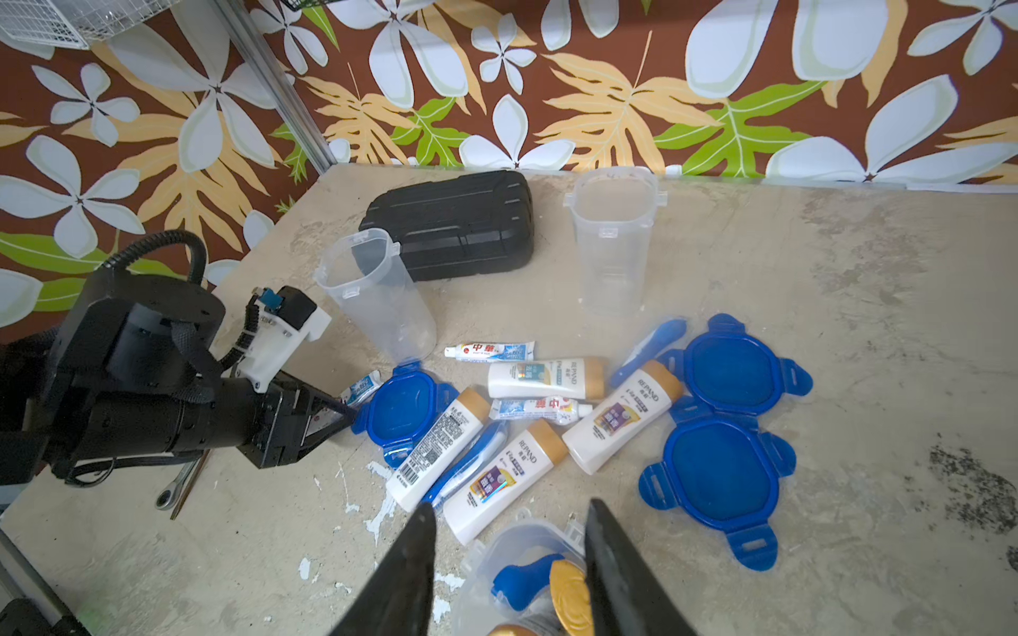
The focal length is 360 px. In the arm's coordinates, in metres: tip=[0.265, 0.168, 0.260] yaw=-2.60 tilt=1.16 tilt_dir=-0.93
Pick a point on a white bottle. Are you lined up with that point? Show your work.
White bottle: at (648, 391)
Where the gripper would land if it went straight down: (559, 577)
Error right in the picture ≈ 0.086 m
Error up in the picture ≈ 0.141 m
Picture right, in the arm's axes = (cos(yaw), sin(yaw)) = (cos(-2.60), sin(-2.60)) = (-0.857, -0.516)
Picture up, in the arm's axes = (-sin(yaw), cos(yaw)) = (0.516, -0.857)
Move = error right × picture right + error up × picture up = 0.086 × (-0.857, -0.516) + 0.141 × (0.516, -0.857) = (-0.001, -0.165) m
Goal = tip + move = (0.265, 0.168) + (-0.001, -0.165) = (0.264, 0.003) m
Length of the move = √((-0.001)² + (-0.165)²) = 0.165 m
Lined up (within 0.02 m)? 0.165 ≥ 0.02, so no
